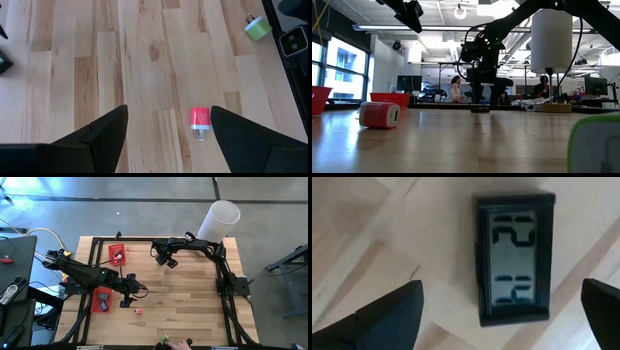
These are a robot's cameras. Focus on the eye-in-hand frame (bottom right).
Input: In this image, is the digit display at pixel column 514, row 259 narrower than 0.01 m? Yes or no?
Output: No.
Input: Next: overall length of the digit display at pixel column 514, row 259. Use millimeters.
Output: 60 mm.
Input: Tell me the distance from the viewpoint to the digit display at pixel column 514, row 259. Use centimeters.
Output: 11.6 cm.
